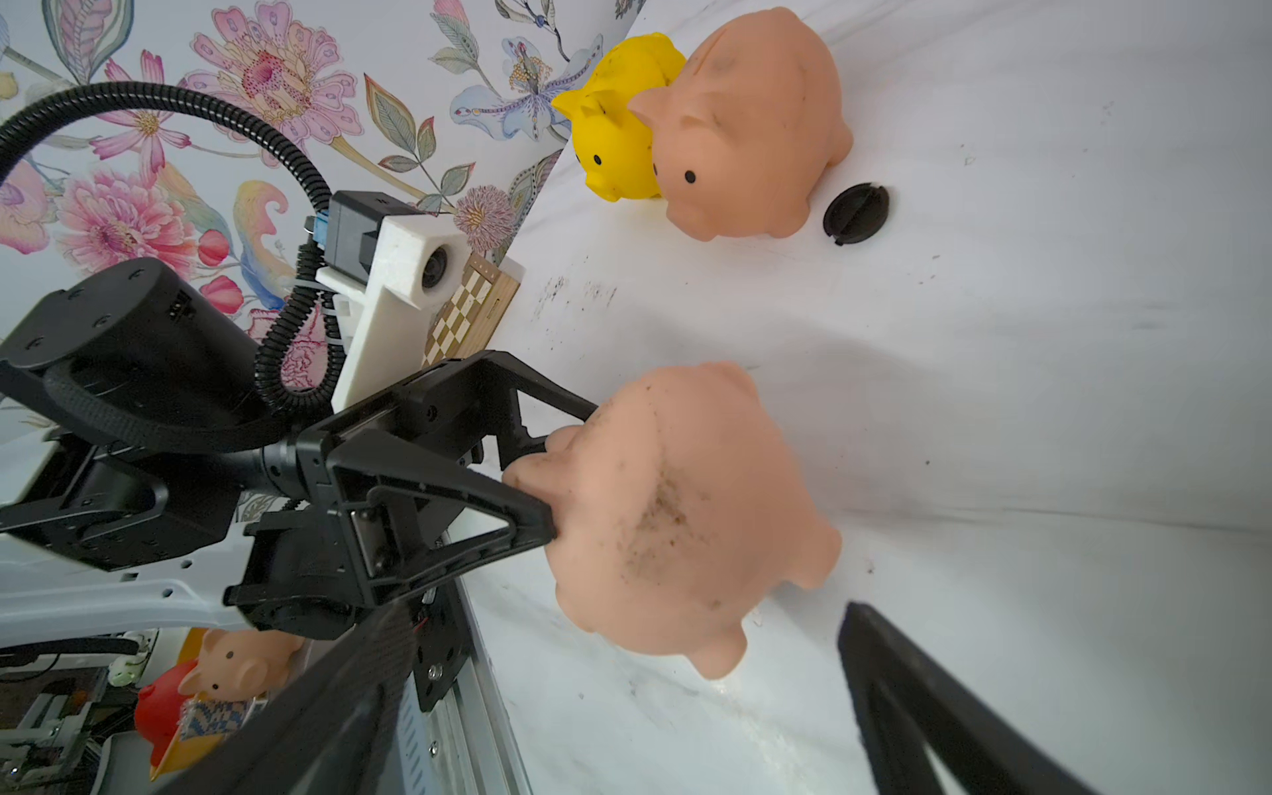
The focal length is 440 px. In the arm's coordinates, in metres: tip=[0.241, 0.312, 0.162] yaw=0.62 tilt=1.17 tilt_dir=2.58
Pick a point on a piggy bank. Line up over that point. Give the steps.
Piggy bank: pixel (748, 128)
Spot straight below the gripper: (855, 658)
Offset right in the picture ≈ 0.033 m (measured parallel to the ground, though from here the point appears left of the landing spot)
Offset up in the picture ≈ 0.213 m
Picture right, in the arm's axes = (cos(yaw), sin(yaw)) = (cos(0.62), sin(0.62)) = (0.814, 0.581)
Picture up, in the arm's axes = (-sin(yaw), cos(yaw)) = (-0.581, 0.814)
Move = offset right × picture right + offset up × picture up = 0.033 × (0.814, 0.581) + 0.213 × (-0.581, 0.814) = (-0.097, 0.193) m
Goal = tip + move = (0.241, 0.312) + (-0.097, 0.193) = (0.144, 0.505) m
Distance to move = √((-0.097)² + 0.193²) = 0.216 m
Lined up already (within 0.02 m)? 0.216 ≥ 0.02, so no
